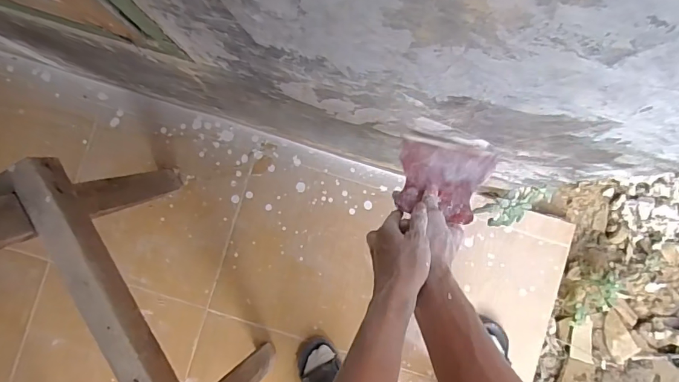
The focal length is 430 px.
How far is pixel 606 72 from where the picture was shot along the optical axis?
27.0cm

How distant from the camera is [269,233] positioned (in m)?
1.042

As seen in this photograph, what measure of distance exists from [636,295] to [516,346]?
0.364m

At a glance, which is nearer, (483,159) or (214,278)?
(483,159)

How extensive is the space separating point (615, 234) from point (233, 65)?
41.49 inches

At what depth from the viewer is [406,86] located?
0.409 metres

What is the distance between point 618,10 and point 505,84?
0.429 feet

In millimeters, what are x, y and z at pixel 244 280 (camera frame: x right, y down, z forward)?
(-229, 216, 1035)

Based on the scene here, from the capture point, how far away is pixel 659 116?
0.311 m

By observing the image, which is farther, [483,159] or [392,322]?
[483,159]

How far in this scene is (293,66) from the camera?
45.6 cm

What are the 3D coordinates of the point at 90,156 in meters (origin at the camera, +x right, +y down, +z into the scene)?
(-0.613, -0.086, 1.059)

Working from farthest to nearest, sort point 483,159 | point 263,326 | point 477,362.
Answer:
point 263,326
point 483,159
point 477,362

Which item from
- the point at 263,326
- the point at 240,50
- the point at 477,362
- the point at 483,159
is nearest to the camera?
the point at 477,362

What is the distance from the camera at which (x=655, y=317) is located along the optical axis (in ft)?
3.608

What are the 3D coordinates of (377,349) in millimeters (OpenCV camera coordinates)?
(31, 129, 351)

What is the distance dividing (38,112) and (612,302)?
4.974ft

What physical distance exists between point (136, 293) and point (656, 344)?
1.293 meters

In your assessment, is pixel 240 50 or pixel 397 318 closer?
pixel 397 318

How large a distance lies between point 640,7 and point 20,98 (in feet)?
4.165

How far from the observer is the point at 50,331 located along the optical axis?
3.461 feet

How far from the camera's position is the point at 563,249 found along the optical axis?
1.036 metres

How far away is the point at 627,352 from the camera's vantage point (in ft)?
3.535
